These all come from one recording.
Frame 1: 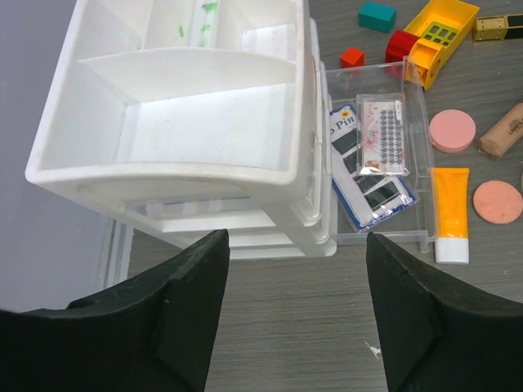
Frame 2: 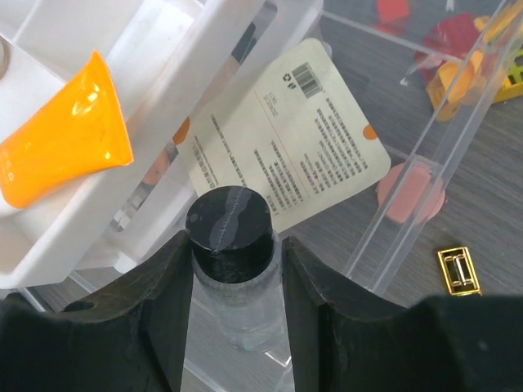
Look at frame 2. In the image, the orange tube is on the left.
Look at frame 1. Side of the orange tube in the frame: right.
